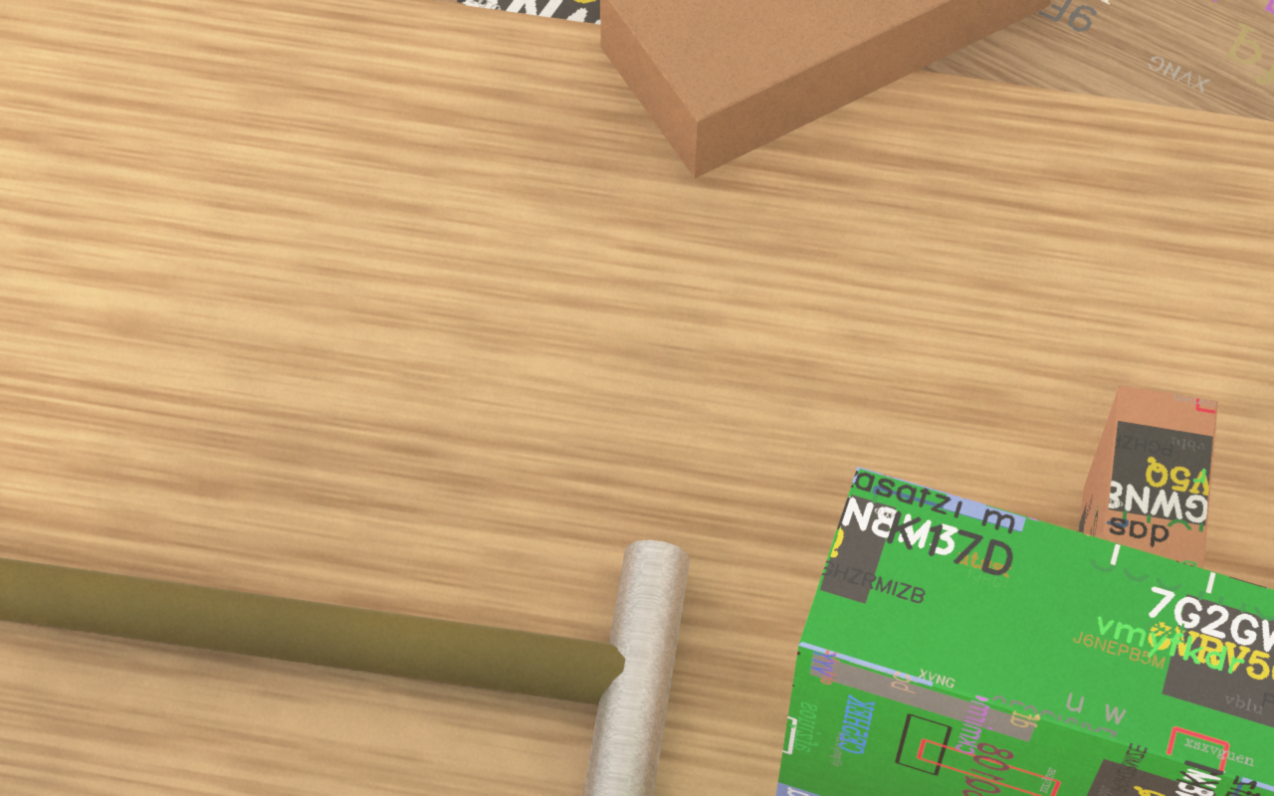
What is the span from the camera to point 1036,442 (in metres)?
1.063

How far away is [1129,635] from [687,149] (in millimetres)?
484

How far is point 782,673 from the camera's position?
3.318 ft

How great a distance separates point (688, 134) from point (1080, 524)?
24.3 centimetres

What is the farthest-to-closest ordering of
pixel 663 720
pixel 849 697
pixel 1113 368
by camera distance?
pixel 1113 368 > pixel 663 720 > pixel 849 697

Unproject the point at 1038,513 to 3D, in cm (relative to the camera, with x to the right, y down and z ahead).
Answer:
(16.8, 4.8, 104.7)

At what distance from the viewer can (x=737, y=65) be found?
110.3cm

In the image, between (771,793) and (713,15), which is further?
(713,15)

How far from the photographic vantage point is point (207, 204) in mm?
1120

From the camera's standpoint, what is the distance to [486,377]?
1078 millimetres

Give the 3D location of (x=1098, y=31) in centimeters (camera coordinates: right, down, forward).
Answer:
(21.5, -17.1, 117.0)

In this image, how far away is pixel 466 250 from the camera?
1.109 meters

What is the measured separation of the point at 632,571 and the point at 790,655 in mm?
73

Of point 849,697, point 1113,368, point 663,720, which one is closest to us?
point 849,697

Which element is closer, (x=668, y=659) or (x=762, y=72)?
(x=668, y=659)

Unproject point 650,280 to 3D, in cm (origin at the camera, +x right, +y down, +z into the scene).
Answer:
(0.6, -5.2, 110.2)

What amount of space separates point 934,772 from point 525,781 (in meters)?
0.297

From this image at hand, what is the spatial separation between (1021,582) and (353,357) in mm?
460

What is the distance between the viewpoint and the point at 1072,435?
106.5 cm

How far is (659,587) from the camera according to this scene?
1.001 m

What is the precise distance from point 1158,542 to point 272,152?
44.1 cm

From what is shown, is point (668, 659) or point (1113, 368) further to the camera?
point (1113, 368)

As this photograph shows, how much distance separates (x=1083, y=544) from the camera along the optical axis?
0.695 m
